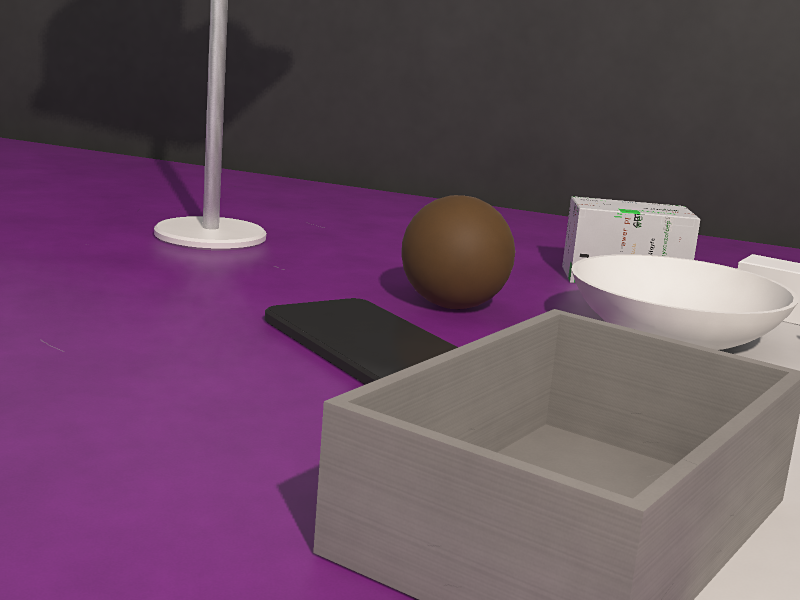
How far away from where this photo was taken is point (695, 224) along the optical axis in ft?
2.574

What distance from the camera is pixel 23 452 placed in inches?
17.64

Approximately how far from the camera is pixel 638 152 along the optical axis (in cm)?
104.5

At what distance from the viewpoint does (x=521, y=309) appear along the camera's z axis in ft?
2.361

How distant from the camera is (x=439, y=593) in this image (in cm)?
35.7

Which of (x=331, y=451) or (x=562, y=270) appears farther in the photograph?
(x=562, y=270)

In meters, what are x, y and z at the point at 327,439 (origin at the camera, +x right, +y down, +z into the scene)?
(-0.025, 0.047, 0.373)

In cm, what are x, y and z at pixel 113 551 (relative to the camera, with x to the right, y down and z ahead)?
(-9.9, 8.7, 37.8)

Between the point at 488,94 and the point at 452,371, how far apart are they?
690 millimetres

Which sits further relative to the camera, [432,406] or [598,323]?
[598,323]

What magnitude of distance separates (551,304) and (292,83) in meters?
0.505

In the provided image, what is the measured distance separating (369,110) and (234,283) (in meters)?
0.442

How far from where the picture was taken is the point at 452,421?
1.437 feet

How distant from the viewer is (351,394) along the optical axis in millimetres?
379

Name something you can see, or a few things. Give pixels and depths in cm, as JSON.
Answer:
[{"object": "bowl", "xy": [683, 292], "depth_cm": 73.1}, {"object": "bin", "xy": [569, 424], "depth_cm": 50.8}]

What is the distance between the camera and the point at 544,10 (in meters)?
1.041

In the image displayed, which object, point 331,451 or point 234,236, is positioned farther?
point 234,236

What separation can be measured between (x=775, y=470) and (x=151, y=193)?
0.687m
